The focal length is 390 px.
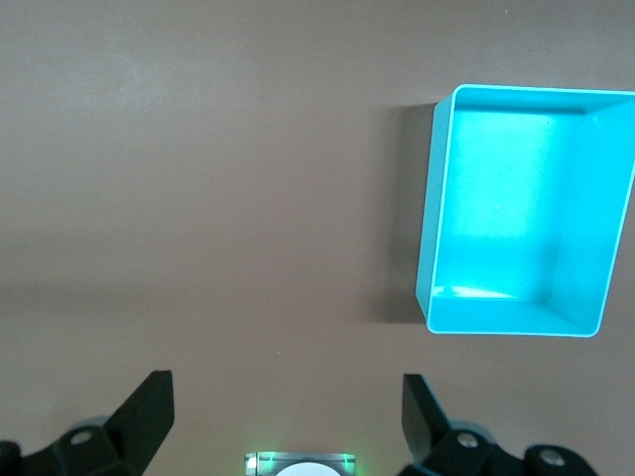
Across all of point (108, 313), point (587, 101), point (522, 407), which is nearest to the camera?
point (587, 101)

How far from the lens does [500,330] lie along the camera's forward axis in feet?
1.800

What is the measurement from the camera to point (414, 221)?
1.985 ft

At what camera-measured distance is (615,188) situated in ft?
1.719

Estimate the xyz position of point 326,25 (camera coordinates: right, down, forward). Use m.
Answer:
(0.012, -0.292, 0.536)

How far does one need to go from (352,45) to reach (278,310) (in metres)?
0.413

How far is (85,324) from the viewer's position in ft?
2.090

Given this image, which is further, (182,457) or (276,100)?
(182,457)

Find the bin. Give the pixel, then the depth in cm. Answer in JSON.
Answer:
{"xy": [433, 217], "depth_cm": 55.3}

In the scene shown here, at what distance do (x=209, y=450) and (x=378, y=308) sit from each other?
1.321 ft

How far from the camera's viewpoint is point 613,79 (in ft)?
1.834

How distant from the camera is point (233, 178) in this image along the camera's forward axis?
0.584 metres

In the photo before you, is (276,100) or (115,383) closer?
(276,100)

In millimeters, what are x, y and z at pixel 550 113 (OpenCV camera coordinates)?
(341, -182, 569)

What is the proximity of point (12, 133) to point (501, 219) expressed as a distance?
0.740 meters

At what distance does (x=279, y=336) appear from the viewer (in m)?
0.648

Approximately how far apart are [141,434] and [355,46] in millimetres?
545

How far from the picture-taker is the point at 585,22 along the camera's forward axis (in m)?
0.540
